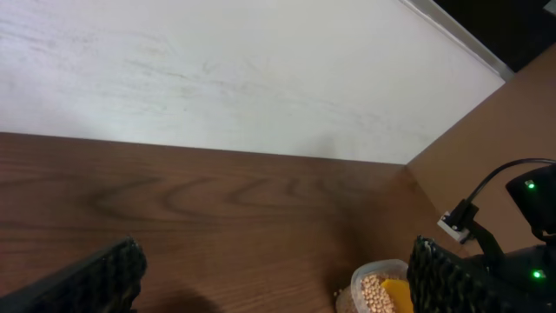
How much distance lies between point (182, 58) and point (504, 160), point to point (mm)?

802 millimetres

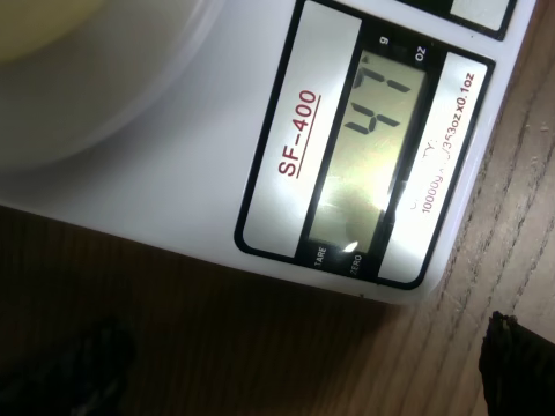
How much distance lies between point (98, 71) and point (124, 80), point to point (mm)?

5 millimetres

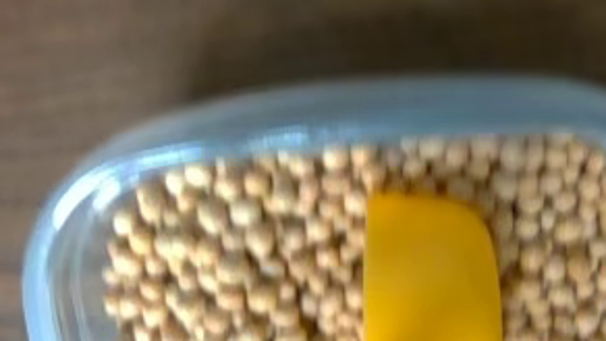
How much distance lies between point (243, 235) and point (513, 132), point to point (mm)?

68 millimetres

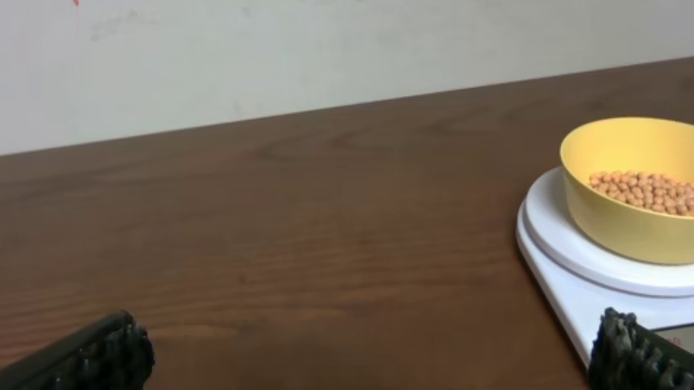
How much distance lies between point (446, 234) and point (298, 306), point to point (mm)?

128 millimetres

